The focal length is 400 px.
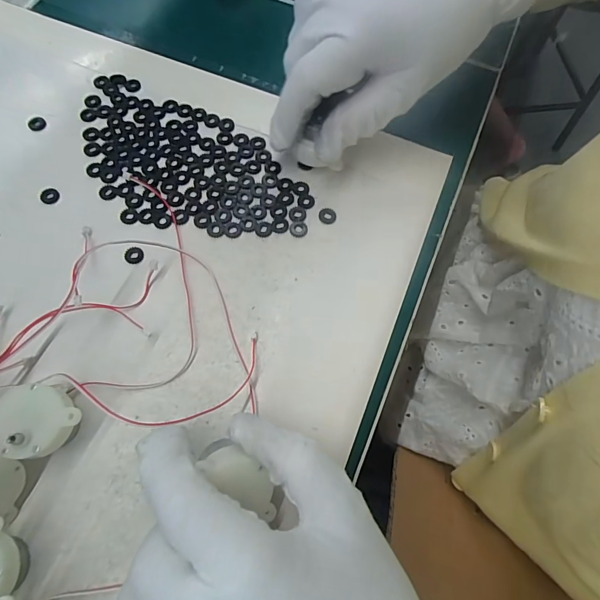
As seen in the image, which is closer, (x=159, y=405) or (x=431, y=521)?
(x=159, y=405)

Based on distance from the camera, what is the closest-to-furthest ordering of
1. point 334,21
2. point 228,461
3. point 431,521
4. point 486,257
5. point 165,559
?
point 165,559, point 228,461, point 334,21, point 431,521, point 486,257

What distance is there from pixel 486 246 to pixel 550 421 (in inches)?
6.73

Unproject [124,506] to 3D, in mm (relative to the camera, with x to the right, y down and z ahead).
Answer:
(-83, 97, 189)

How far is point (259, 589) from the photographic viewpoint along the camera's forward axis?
0.434 ft

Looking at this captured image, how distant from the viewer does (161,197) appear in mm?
248

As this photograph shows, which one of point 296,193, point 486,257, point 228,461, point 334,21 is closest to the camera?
point 228,461

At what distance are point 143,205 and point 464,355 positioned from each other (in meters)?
0.27

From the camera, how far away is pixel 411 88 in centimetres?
21.9

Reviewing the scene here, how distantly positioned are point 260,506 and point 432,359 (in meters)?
0.22

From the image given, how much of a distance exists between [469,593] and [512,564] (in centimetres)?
4.5

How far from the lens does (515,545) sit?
28.0 cm

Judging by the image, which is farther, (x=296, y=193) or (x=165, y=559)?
(x=296, y=193)

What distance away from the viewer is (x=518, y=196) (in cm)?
34.6

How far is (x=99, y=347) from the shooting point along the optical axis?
0.21m

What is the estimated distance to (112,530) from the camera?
0.608ft

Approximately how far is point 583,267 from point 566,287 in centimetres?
1.4

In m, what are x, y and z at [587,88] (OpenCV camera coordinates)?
(0.742, -0.545, 1.033)

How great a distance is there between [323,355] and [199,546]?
107 millimetres

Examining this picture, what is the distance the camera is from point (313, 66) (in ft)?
0.67

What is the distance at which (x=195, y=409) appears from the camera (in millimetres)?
205

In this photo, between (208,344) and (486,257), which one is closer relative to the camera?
(208,344)

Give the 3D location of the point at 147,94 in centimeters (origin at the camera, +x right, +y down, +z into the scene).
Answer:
(-10.5, -14.1, 27.5)
